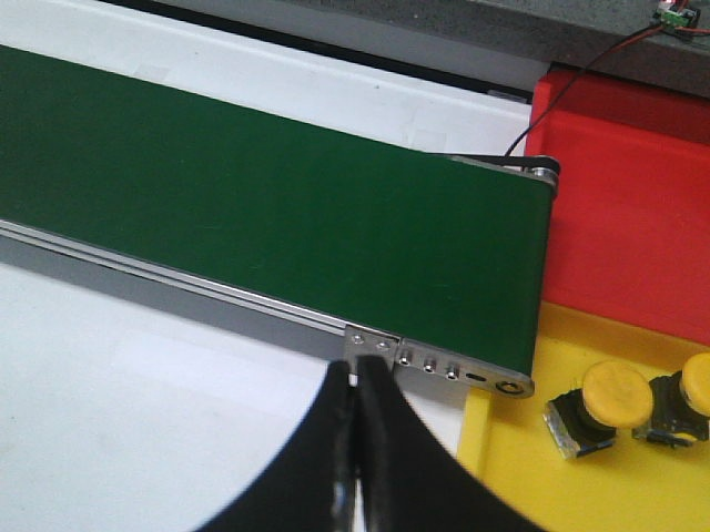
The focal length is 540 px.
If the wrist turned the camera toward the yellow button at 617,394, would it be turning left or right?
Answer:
Right
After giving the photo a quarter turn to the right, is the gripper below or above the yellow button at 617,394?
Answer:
Above
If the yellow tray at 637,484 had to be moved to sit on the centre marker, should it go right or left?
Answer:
Left
